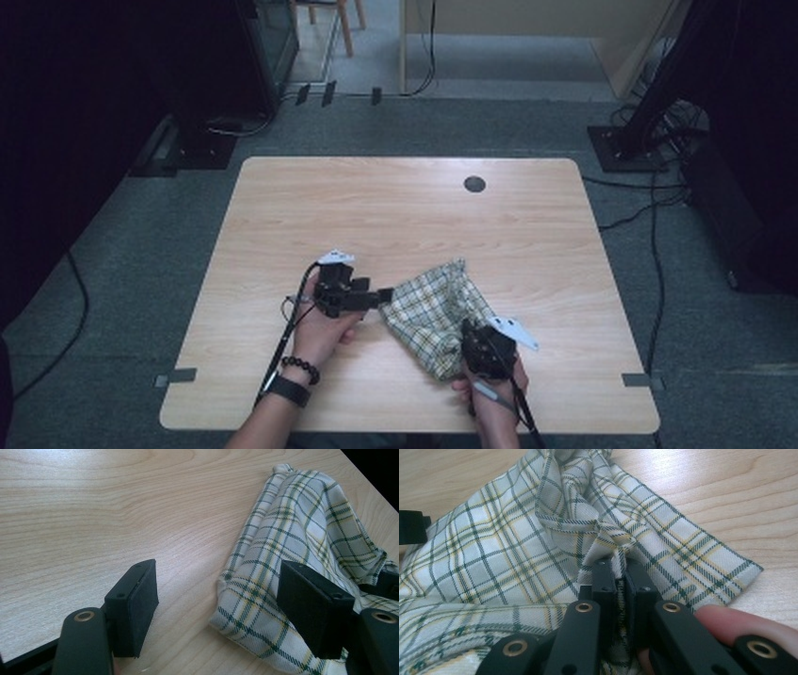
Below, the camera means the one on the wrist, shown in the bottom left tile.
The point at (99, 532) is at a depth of 11.0 centimetres.
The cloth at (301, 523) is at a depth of 15.3 centimetres.
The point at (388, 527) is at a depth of 31.6 centimetres.
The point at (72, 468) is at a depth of 12.1 centimetres.
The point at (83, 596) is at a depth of 9.3 centimetres.
